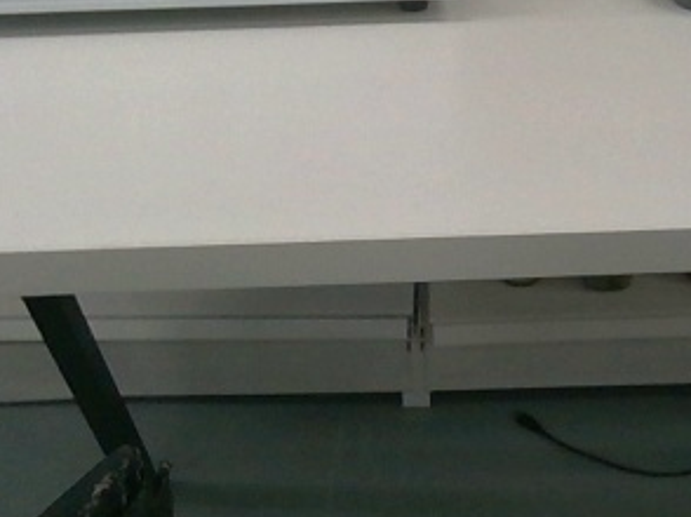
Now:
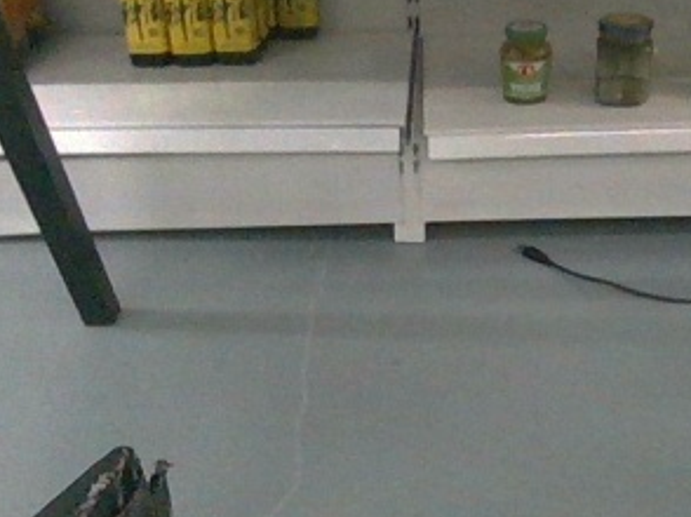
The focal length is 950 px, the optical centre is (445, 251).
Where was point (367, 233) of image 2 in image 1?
[379, 400]
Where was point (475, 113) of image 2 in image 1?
[476, 297]
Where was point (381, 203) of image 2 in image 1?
[391, 374]
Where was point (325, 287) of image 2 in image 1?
[341, 458]
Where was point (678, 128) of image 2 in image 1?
[657, 316]
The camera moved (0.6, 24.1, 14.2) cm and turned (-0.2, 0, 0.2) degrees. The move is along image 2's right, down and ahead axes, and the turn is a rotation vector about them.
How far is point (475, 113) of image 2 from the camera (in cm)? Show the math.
In image 1: (476, 297)
Lens distortion: small
With the camera's turn undone = (476, 297) rotated by (0.2, 0, -0.2) degrees = (476, 294)
Disparity in y = 294 - 113 = 181 px
Pixels from centre = 294 - 251 = 43 px
Depth = (focal length × move down - pixels from centre × move ahead) / disparity = (950 × 24.1 - 43 × 14.2) / 181 = (22895 - 610.6) / 181 = 22284.4 / 181 = 123.1 cm
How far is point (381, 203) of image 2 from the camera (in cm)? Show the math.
In image 1: (391, 374)
Lens distortion: small
With the camera's turn undone = (391, 374) rotated by (0.2, 0, -0.2) degrees = (391, 371)
Disparity in y = 371 - 203 = 168 px
Pixels from centre = 371 - 251 = 120 px
Depth = (focal length × move down - pixels from centre × move ahead) / disparity = (950 × 24.1 - 120 × 14.2) / 168 = (22895 - 1704) / 168 = 21191 / 168 = 126.1 cm
